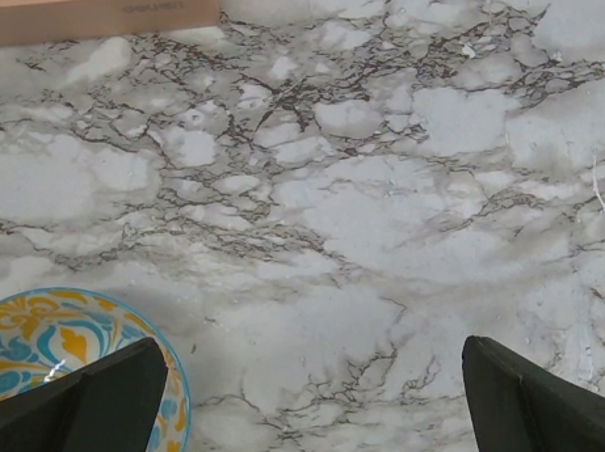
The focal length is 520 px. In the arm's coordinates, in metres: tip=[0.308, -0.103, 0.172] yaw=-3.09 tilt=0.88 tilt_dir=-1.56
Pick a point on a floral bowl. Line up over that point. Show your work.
Floral bowl: at (34, 337)
Spot straight below the gripper: (309, 315)
Error right in the image ≈ -0.149 m
Error up in the image ≈ -0.009 m
Image right, in the arm's axes = (cos(yaw), sin(yaw)) = (cos(-3.09), sin(-3.09)) = (-0.999, -0.052)
Image up, in the arm's axes = (-sin(yaw), cos(yaw)) = (0.052, -0.999)
Move = error right · image right + error up · image up = -0.149 · (-0.999, -0.052) + (-0.009) · (0.052, -0.999) = (0.148, 0.017) m
Goal = tip + move = (0.308, -0.103) + (0.148, 0.017) = (0.456, -0.086) m
Distance to move = √(0.148² + 0.017²) = 0.149 m
Lined up already (within 0.02 m)? 0.149 ≥ 0.02, so no
